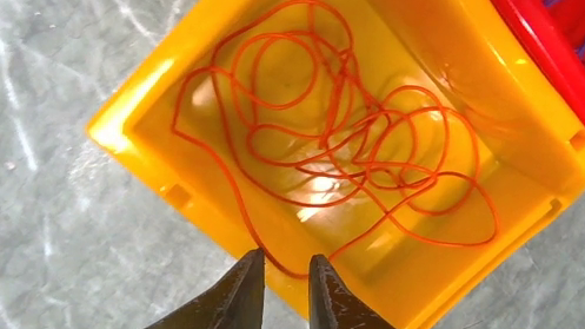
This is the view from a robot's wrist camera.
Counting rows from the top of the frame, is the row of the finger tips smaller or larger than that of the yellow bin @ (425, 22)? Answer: larger
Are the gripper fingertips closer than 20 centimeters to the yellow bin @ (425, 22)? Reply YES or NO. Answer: YES
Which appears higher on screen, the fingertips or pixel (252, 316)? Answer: the fingertips
